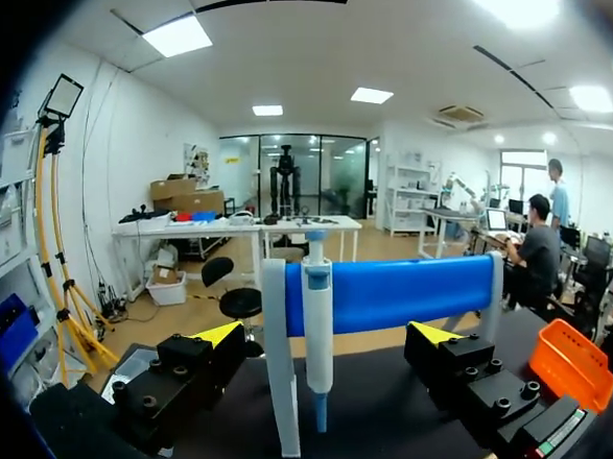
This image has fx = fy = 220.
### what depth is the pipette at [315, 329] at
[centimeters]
Roughly 17 centimetres.

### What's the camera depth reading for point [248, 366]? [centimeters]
The depth is 37 centimetres.

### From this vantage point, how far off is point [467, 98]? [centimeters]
Roughly 226 centimetres from the viewpoint.

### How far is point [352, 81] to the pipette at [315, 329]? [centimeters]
Roughly 349 centimetres in a straight line.

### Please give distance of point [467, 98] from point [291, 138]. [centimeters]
The distance is about 427 centimetres.

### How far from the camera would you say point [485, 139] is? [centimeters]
It's roughly 361 centimetres from the lens.

